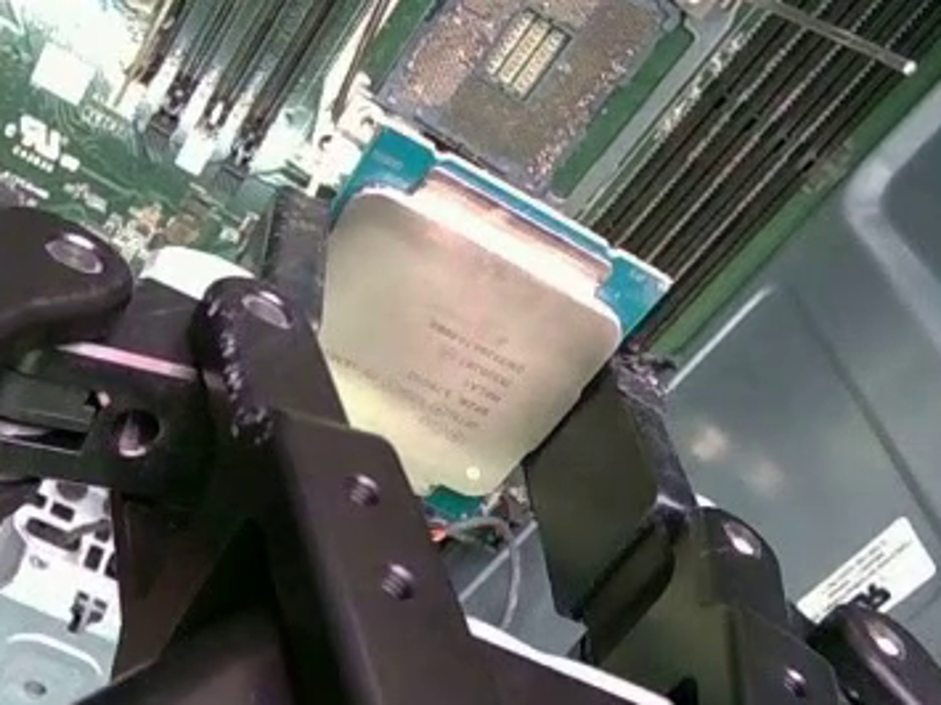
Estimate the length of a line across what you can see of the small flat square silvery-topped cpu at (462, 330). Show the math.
Physical size ≈ 4.2 cm
Edges: (327, 240), (572, 404)
Size in pixels = sqrt((572 - 327)^2 + (404 - 240)^2) = 295 px
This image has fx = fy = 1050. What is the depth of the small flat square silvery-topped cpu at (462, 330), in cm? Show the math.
Distance from the camera = focal length * physical size / size in pixels = 1050 * 4.2 / 295 = 14.9 cm
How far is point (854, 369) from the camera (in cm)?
24.3
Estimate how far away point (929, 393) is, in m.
0.220
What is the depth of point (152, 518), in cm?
10.9
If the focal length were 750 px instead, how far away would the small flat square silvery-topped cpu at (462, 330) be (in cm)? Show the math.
Distance from the camera = focal length * physical size / size in pixels = 750 * 4.2 / 295 = 10.7 cm
